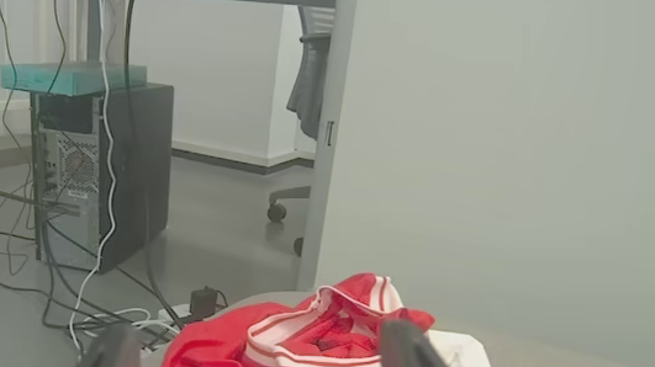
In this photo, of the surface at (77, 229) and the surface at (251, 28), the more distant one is the surface at (251, 28).
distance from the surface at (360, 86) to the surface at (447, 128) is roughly 0.4 ft
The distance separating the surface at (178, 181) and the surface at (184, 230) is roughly 2.5 ft.
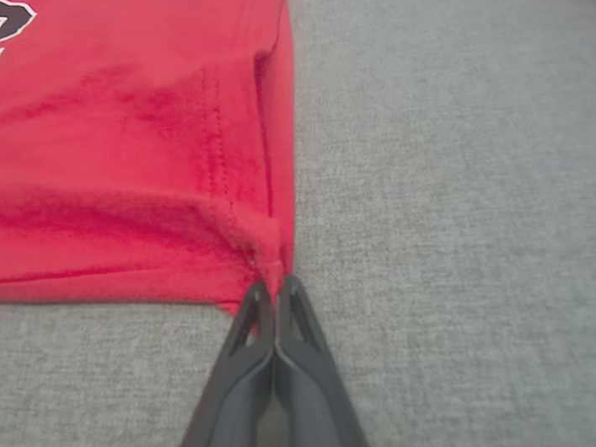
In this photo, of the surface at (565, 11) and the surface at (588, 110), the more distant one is the surface at (565, 11).
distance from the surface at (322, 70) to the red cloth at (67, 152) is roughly 0.3 ft
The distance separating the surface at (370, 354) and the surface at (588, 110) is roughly 0.3 ft.
